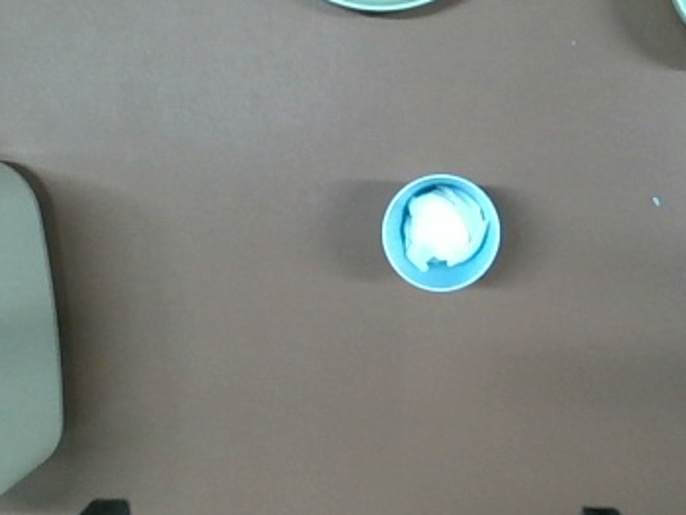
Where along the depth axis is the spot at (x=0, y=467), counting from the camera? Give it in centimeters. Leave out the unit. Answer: 53.6
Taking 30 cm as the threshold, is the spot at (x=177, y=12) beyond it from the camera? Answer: yes
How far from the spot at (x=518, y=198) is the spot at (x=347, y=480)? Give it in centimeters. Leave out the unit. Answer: 26.3
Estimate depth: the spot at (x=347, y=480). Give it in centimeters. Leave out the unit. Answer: 61.3
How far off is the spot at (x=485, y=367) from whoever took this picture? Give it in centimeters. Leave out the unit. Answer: 58.6
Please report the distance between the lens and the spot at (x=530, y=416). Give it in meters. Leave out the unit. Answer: 0.586
